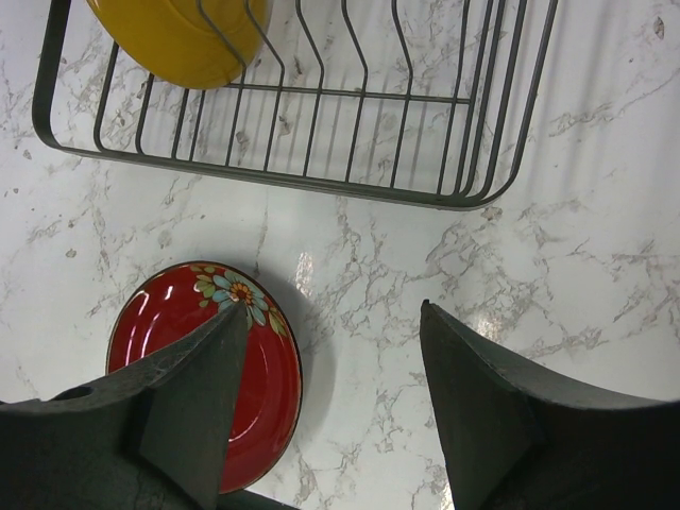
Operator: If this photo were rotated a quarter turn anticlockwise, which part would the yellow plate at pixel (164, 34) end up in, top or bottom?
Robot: bottom
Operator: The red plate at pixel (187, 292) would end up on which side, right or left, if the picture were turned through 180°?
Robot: right
